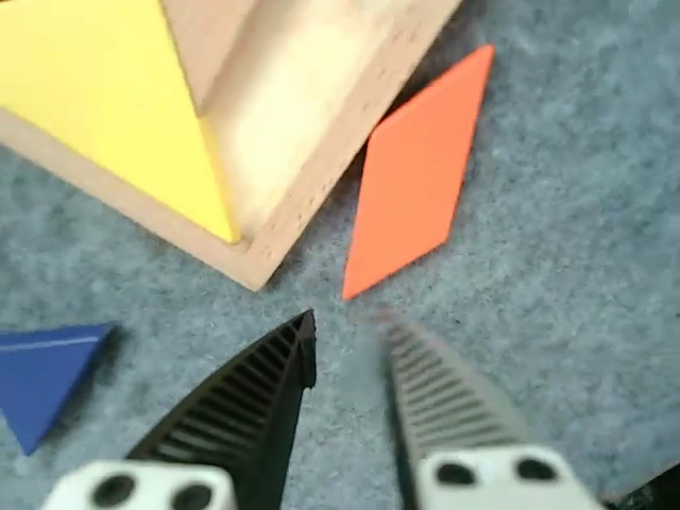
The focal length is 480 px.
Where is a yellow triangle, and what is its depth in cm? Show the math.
Position in the image: (90, 68)
Endpoints: (94, 161), (170, 34)
Size in the image = sqrt((170 - 94)^2 + (161 - 34)^2) = 148 px
True size: about 3.9 cm
Depth = focal length * true size / size in the image = 480 * 3.9 / 148 = 12.6 cm
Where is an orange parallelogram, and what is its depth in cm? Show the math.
Position in the image: (419, 148)
Endpoints: (365, 159), (461, 183)
Size in the image = sqrt((461 - 365)^2 + (183 - 159)^2) = 99 px
True size: about 2.5 cm
Depth = focal length * true size / size in the image = 480 * 2.5 / 99 = 12.1 cm
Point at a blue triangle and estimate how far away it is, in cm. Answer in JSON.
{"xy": [44, 363], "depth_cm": 15.2}
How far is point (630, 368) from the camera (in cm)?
15.1
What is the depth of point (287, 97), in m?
0.124
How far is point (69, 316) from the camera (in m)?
0.155
